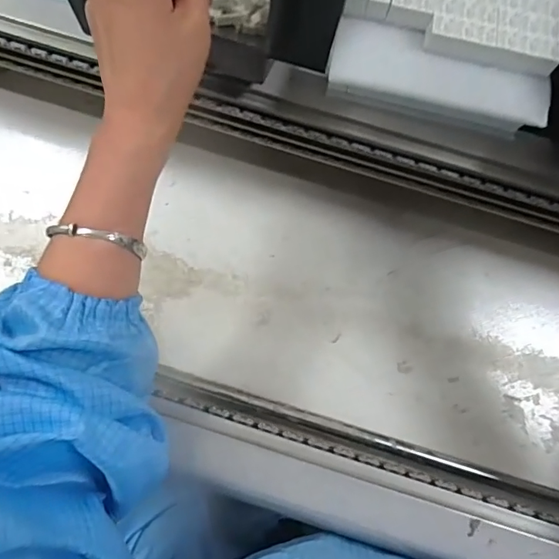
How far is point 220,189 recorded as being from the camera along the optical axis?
0.489 meters

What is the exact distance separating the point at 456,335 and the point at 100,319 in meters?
0.340

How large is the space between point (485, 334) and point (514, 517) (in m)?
0.183

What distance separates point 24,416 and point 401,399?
325 mm

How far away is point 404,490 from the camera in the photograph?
32.6cm

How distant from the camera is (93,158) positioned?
290 millimetres

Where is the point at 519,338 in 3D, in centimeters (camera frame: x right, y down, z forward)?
(23.7, 5.8, 46.8)

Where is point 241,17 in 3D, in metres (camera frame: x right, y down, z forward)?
(-0.030, -0.205, 0.370)

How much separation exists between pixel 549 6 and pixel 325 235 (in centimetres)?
25.0

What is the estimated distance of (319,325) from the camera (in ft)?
1.505

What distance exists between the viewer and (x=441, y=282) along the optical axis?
0.471m

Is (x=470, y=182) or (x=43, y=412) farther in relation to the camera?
(x=470, y=182)

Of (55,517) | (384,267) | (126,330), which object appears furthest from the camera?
(384,267)

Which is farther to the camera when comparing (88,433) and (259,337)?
(259,337)

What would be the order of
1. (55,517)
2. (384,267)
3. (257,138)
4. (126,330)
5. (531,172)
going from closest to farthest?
(55,517)
(126,330)
(531,172)
(257,138)
(384,267)

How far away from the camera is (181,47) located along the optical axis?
0.284 meters

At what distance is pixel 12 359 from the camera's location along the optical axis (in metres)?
0.241

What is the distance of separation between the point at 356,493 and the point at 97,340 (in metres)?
0.202

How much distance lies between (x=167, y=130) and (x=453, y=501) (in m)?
0.317

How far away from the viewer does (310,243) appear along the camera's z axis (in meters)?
0.477

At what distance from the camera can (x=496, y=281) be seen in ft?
1.574

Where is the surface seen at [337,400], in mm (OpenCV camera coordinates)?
(54, 114, 440)

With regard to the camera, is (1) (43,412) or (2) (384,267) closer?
(1) (43,412)
